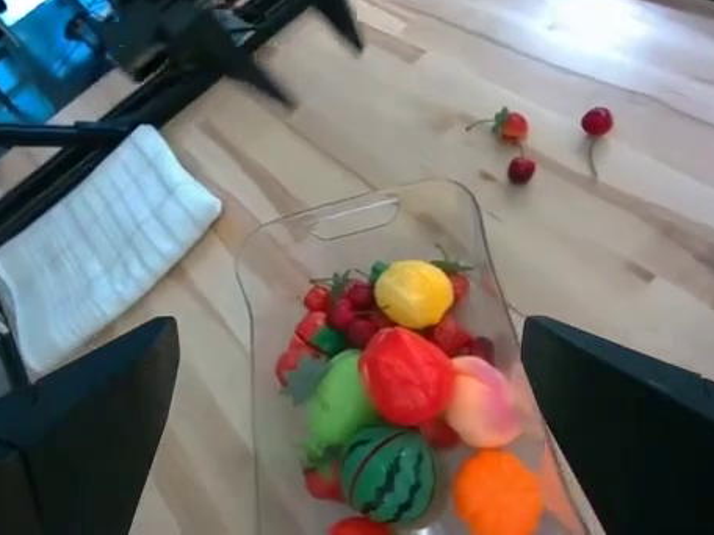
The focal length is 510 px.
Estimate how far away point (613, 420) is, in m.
0.081
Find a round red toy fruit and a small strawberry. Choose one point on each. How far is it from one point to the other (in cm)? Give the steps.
Round red toy fruit: pixel (407, 373), depth ≈ 31.1 cm
Small strawberry: pixel (450, 337), depth ≈ 36.2 cm
Difference across the image ≈ 4.1 cm
Depth difference = 36.2 - 31.1 = 5.1 cm
Total distance = √(difference across the image² + depth difference²) = √(4.1² + 5.1²) = 6.5 cm
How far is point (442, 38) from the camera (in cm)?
56.7
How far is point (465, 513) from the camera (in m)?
0.302
